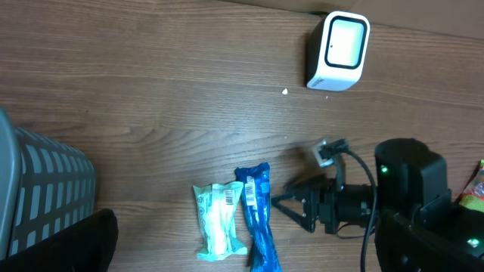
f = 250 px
Q1. Lateral offset, tool tip to the teal packet near <217, 196>? Tell me briefly.
A1. Approximately 4.3 centimeters to the left.

Q2. How far ahead of your fingertips is the blue packet near <252, 176>, counting only the way the gripper faces? Tell me briefly.
A2. About 28.4 centimeters, forward only.

Q3. Teleop check — nudging the hand 52 centimeters forward, would it still be short of the teal packet near <217, 196>?
A3. Nope

Q4. Figure out whether the blue packet near <252, 176> lies left or right of the hand. Tell me briefly.
A4. My answer: right.

